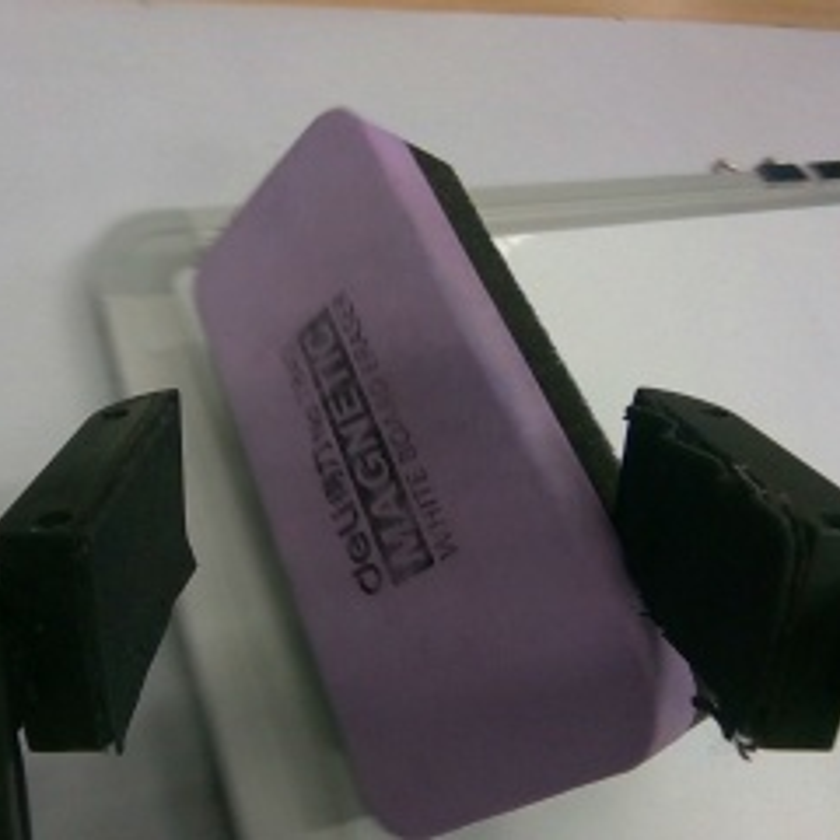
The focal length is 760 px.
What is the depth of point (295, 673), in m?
0.13
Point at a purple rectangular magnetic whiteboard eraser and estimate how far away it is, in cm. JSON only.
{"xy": [509, 687], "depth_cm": 8.9}
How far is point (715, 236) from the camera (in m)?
0.23
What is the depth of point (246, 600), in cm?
13.7
